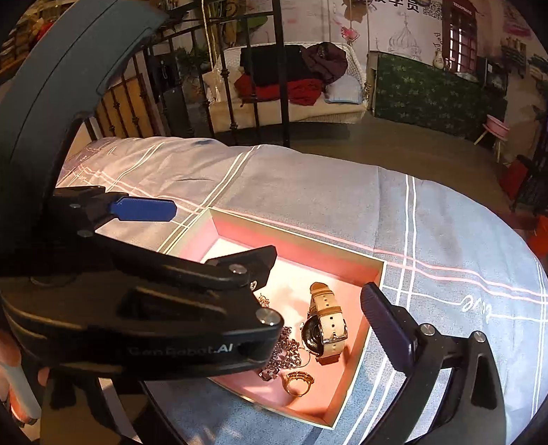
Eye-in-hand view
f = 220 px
Query: Find the distance between the surface at (135, 82) and the camera.
Result: The distance from the camera to the surface at (135, 82) comes out to 74.4 cm.
Query: distance from camera to the surface at (265, 125)?
Result: The surface at (265, 125) has a depth from the camera of 128.8 cm.
Query: Camera-to-surface at (436, 152) range?
Result: The distance between the lens and the surface at (436, 152) is 142.5 cm.
